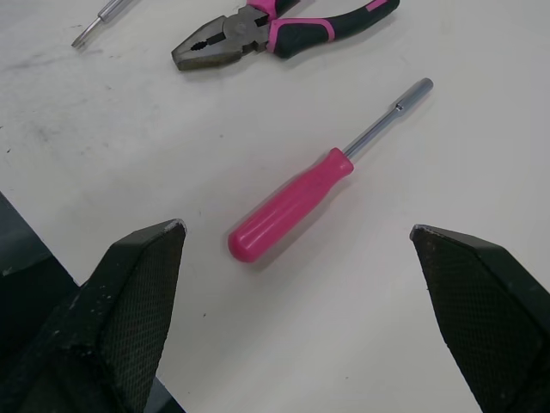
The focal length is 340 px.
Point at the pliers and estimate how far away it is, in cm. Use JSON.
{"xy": [224, 39], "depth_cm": 19.8}
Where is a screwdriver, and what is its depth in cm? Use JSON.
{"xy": [264, 228], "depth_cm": 18.0}
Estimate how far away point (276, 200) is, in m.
0.186
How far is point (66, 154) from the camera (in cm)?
18.8
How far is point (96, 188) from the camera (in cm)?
18.8
